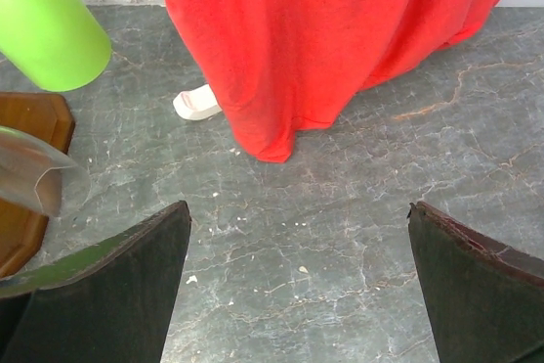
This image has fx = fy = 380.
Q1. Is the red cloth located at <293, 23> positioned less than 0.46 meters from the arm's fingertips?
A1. Yes.

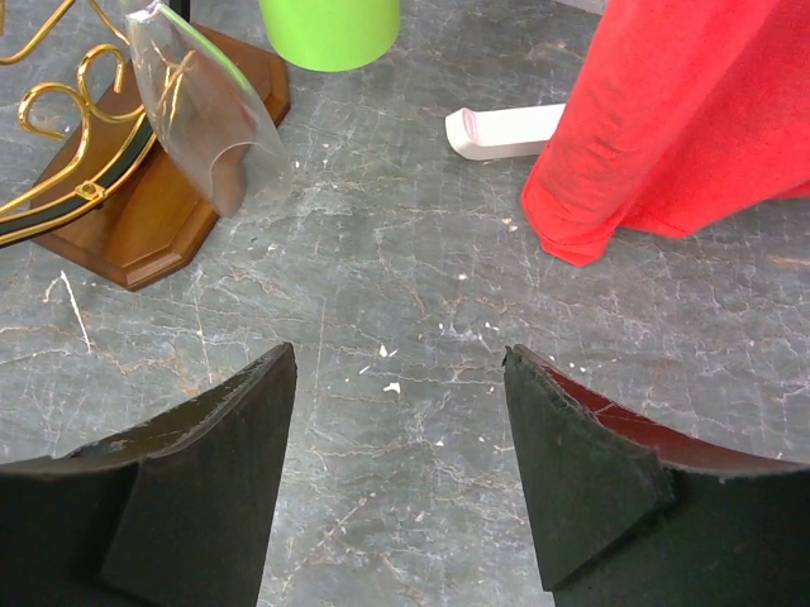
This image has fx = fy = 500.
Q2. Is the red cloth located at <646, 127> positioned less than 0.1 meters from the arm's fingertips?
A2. No.

